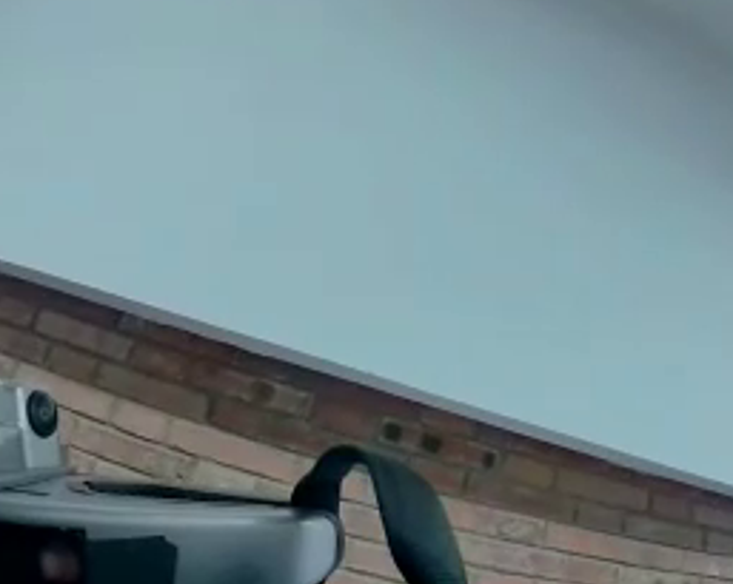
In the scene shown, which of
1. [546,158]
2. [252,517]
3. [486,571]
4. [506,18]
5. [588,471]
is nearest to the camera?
[252,517]

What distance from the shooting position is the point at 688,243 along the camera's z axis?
84.0 centimetres

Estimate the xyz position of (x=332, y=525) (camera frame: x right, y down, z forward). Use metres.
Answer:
(-0.013, 0.070, 0.119)

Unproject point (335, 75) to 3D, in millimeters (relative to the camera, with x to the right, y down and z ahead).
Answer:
(-76, -468, 939)

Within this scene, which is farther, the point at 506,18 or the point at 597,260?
the point at 506,18

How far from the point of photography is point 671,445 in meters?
0.63

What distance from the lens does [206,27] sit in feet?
3.27

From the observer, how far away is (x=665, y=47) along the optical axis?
121.1cm

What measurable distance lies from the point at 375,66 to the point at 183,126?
419 millimetres

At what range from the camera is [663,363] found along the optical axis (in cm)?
70.0

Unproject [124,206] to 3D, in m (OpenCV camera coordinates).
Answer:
(-0.435, -0.165, 0.770)

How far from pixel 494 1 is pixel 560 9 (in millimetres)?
224

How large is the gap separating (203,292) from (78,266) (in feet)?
0.80

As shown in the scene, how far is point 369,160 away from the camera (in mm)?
839

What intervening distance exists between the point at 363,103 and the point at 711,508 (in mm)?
1183

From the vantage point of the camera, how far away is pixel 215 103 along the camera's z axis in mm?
883

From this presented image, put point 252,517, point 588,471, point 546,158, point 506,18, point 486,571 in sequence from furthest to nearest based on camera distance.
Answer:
1. point 506,18
2. point 546,158
3. point 588,471
4. point 486,571
5. point 252,517

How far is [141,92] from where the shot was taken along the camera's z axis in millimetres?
895

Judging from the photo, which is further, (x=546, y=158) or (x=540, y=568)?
(x=546, y=158)

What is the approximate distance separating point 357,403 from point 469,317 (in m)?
0.25

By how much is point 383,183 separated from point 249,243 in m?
0.26

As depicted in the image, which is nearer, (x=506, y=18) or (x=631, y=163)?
(x=631, y=163)

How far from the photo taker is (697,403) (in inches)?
26.28
